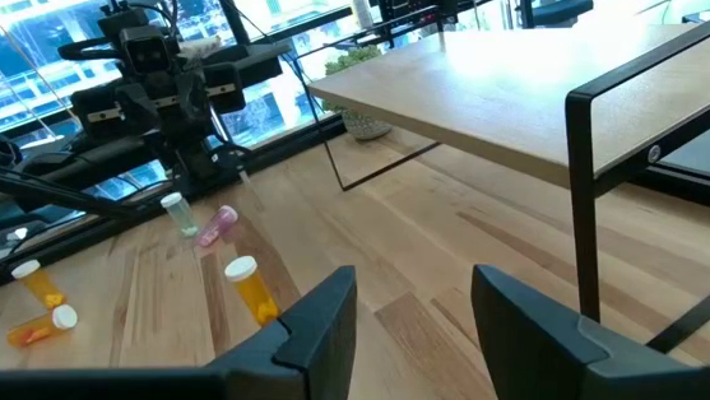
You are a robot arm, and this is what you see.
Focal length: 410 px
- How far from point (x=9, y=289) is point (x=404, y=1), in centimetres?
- 216.4 cm
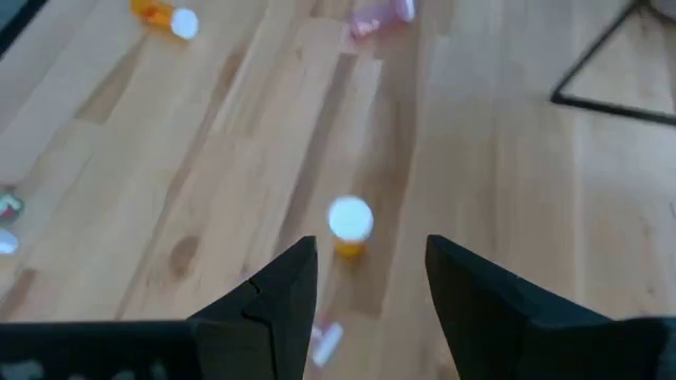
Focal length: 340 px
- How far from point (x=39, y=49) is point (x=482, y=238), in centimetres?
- 44.5 cm
